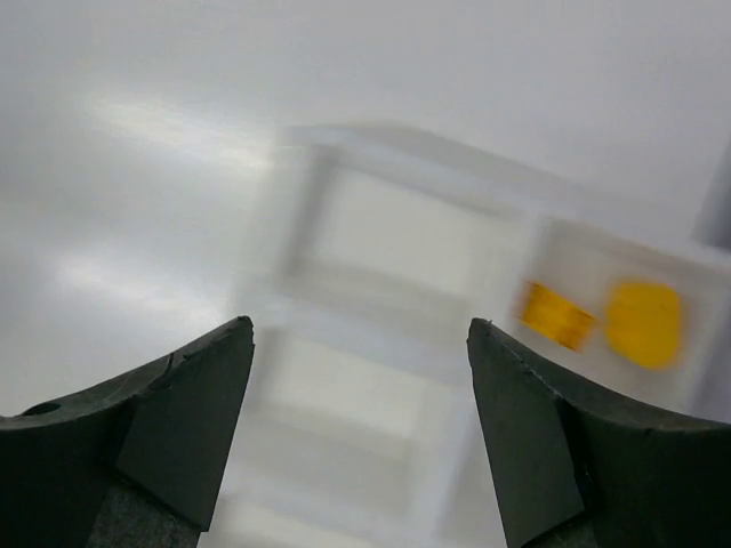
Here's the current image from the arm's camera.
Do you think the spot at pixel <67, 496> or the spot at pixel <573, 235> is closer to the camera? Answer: the spot at pixel <67, 496>
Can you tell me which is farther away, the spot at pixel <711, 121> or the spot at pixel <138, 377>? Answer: the spot at pixel <711, 121>
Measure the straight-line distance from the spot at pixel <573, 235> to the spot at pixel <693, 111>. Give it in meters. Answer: roughly 0.132m
